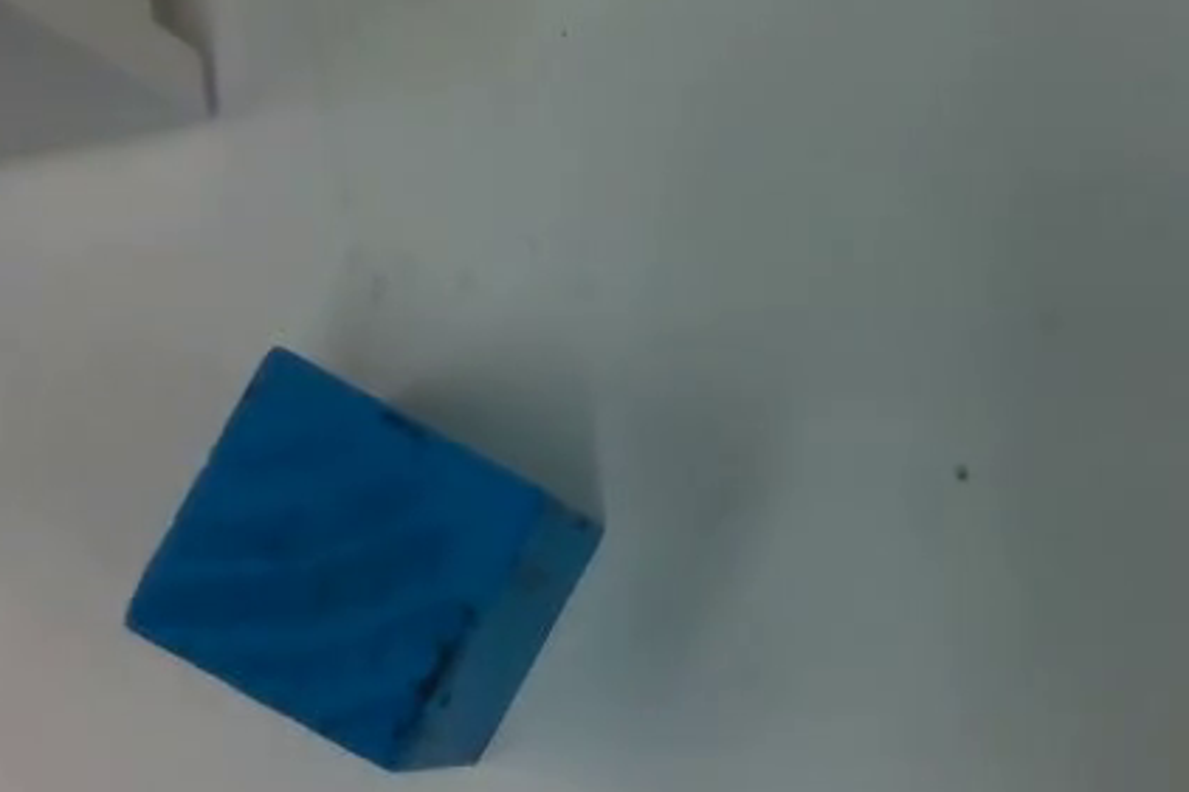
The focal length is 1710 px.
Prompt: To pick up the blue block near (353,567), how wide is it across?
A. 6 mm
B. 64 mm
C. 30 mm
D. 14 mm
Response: B

